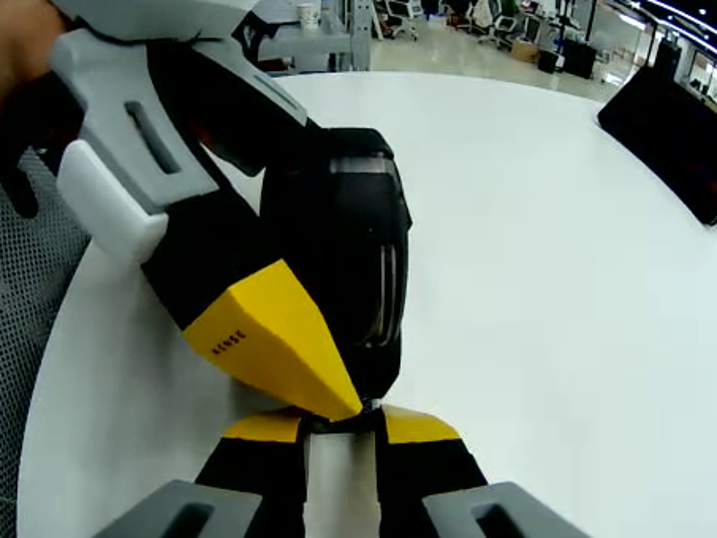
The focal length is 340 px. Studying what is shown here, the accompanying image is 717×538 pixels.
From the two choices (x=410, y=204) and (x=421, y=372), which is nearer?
(x=421, y=372)

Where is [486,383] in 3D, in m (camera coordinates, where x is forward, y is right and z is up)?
(0.137, 0.058, -0.051)

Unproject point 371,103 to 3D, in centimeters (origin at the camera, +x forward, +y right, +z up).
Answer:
(32.1, 1.6, 17.2)

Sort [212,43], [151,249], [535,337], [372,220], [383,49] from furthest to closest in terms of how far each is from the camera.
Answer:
[383,49] > [535,337] > [212,43] > [372,220] > [151,249]

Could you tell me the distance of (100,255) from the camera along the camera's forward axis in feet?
0.572

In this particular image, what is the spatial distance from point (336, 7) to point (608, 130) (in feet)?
4.270

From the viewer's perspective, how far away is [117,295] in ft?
0.513

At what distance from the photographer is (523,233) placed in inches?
7.91

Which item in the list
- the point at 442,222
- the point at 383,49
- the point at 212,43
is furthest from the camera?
the point at 383,49

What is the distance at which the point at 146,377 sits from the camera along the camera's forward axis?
0.128 metres

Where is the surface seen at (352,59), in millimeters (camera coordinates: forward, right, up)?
(786, -8, 568)

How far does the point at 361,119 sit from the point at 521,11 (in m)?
5.133

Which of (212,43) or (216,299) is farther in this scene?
(212,43)

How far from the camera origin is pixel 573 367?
0.140 metres

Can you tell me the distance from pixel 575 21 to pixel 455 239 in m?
5.566

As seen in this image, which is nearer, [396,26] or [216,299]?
[216,299]

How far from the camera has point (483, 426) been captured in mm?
124

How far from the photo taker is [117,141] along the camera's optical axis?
0.055 m

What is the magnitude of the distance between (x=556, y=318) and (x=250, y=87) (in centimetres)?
18.9

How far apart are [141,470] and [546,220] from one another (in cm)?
27.6

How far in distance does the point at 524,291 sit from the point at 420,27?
499.3 cm

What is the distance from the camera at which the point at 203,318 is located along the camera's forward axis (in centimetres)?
6.8

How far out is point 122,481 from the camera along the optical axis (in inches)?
3.71
